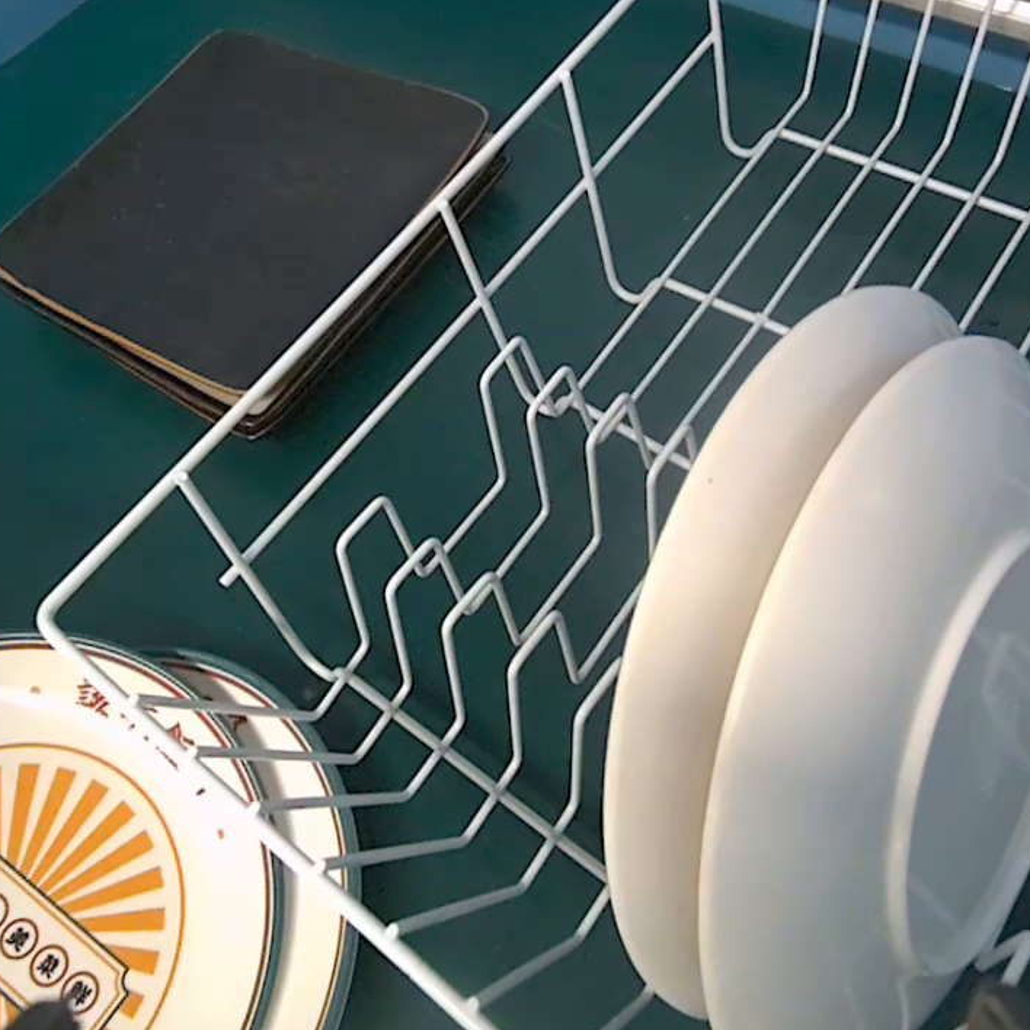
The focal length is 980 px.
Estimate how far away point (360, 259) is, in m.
0.48
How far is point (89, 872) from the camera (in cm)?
37.3
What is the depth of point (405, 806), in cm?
37.5
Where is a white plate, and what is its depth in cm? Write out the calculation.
Pixel: (856, 342)
Endpoints: (621, 938), (861, 290)
Size in the image = sqrt((861 - 621)^2 + (938 - 290)^2) = 691 px
True size ≈ 16.0 cm
Depth = focal length * true size / size in the image = 980 * 16.0 / 691 = 22.7 cm
